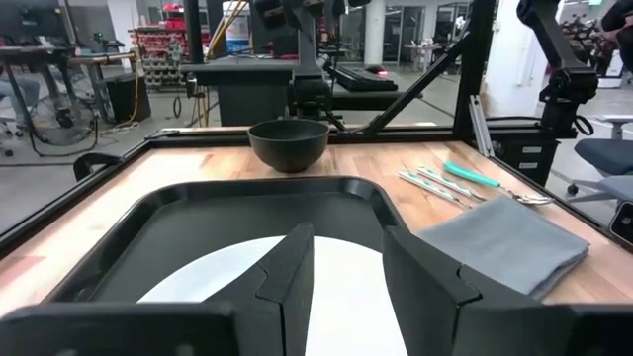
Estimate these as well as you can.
Input: lateral delta fingertips to the black tray at pixel column 199, row 217
Output: left: 18.3 cm
Input: For the bowl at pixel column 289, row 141, what's the left/right correction for the gripper?
Output: left: 6.1 cm
Input: Looking at the image, is the grey napkin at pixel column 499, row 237 situated on the gripper's left or right?
Output: right
Input: What advance is still needed to bring the fingertips level with the grey napkin?
Output: 22.9 cm
Input: wrist camera: gripper needs up or down to point at the grey napkin?
Output: down
Input: Along the gripper's forward direction, how far do the fingertips have left to the bowl?
Output: 42.5 cm
Input: how far till the fingertips are even with the black tray at pixel column 199, row 217
Output: 31.5 cm
